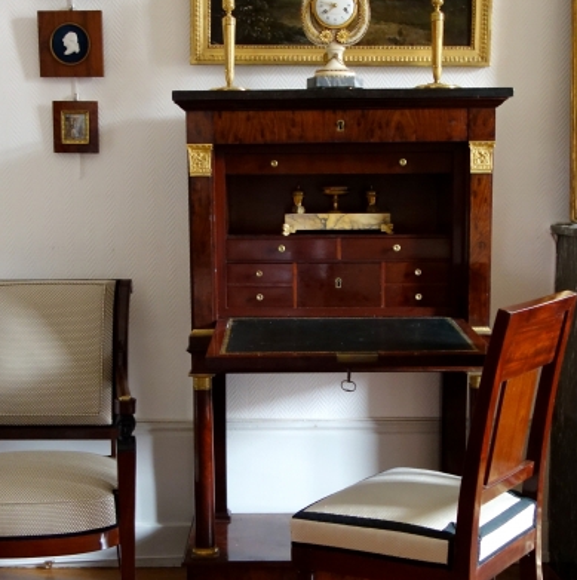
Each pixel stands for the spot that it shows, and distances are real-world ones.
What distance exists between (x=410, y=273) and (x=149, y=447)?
1.06m

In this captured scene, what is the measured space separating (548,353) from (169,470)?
1485mm

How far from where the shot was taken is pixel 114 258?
3.09m

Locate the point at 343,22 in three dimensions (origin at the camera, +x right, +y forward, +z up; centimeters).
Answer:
(16, 278, 77)

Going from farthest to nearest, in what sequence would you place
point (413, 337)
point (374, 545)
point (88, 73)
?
point (88, 73) > point (413, 337) > point (374, 545)

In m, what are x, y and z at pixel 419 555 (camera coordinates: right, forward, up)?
(0.28, 2.03, -0.57)

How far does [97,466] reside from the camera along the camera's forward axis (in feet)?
8.47

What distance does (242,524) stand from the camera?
3009mm

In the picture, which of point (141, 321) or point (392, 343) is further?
point (141, 321)

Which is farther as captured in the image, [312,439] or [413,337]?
[312,439]

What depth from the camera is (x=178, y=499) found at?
3155 mm

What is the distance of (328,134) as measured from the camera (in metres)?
2.65

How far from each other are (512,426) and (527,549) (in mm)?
365

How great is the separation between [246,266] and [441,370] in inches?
28.9

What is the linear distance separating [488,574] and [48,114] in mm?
1948

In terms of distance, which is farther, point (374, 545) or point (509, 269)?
point (509, 269)

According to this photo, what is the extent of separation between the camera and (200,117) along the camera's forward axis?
2.63 meters

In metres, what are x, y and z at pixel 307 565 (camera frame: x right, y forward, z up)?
(0.04, 2.18, -0.64)

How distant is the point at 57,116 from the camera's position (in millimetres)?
3012

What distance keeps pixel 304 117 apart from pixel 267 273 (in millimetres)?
467

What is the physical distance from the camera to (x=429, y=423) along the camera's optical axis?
3.11m

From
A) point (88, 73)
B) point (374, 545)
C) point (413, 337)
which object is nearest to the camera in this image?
point (374, 545)

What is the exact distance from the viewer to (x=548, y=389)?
2.23m
